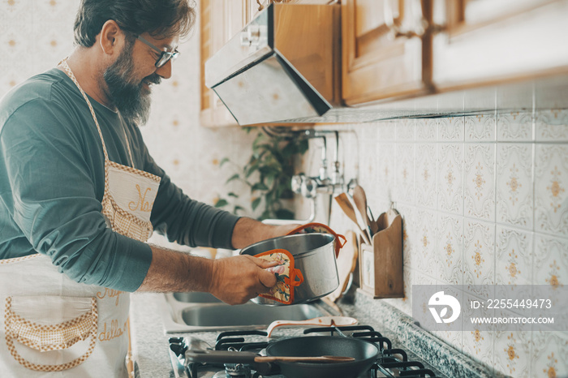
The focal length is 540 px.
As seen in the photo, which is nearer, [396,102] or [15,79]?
[396,102]

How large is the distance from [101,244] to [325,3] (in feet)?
2.10

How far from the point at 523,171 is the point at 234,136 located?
1908mm

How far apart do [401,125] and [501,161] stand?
0.47 metres

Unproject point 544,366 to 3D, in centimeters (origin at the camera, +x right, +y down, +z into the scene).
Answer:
(47, 32, 98)

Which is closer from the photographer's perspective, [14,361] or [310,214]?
[14,361]

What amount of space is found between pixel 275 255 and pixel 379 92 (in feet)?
1.58

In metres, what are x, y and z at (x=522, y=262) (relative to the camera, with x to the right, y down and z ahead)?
(0.45, 0.14, 1.03)

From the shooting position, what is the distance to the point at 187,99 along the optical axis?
2707mm

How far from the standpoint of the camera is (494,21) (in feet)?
1.82

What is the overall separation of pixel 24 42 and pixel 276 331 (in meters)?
1.87

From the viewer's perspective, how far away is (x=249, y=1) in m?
1.46

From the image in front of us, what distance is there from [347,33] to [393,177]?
731mm

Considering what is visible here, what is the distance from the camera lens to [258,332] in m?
1.44

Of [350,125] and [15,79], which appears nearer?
[350,125]

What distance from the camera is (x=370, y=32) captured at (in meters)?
0.83

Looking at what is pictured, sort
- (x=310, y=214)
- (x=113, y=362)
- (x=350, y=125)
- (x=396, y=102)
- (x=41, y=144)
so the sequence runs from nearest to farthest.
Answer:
1. (x=396, y=102)
2. (x=41, y=144)
3. (x=113, y=362)
4. (x=350, y=125)
5. (x=310, y=214)

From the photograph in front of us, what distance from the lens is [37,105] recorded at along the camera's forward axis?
1.11m

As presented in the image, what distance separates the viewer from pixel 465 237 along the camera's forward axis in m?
1.21

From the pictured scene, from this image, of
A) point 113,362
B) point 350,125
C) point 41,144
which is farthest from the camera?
point 350,125

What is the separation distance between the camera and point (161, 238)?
262 centimetres

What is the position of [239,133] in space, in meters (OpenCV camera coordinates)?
(-0.23, -0.29, 2.78)

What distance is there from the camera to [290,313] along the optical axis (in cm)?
190
